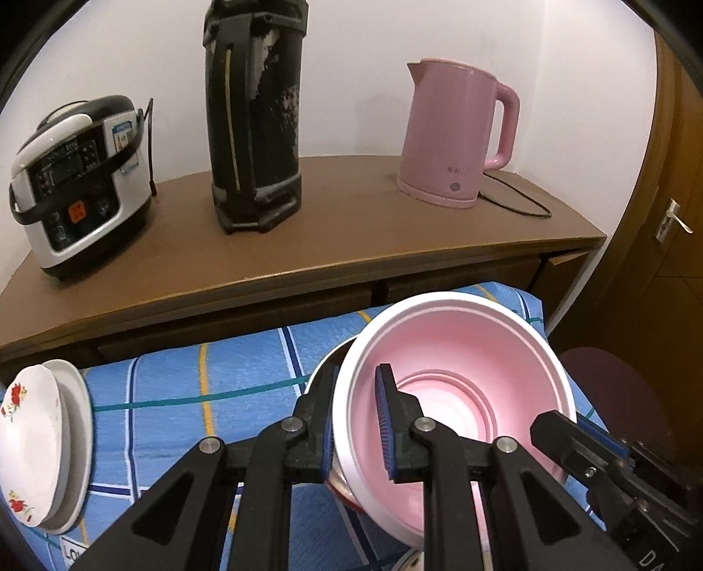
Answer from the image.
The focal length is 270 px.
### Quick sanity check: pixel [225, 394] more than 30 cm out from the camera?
no

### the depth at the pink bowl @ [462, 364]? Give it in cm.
14.2

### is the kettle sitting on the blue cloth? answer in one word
no

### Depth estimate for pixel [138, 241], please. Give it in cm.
26.1

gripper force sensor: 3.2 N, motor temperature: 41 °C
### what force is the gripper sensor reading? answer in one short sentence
the gripper force sensor reads 3.2 N.

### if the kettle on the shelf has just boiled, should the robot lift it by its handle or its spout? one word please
handle

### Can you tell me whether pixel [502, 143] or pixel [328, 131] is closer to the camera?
pixel [502, 143]

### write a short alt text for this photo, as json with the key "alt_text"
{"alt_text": "a robot gripper at a pink bowl above a blue checked cloth, with kitchen appliances on a brown shelf behind"}

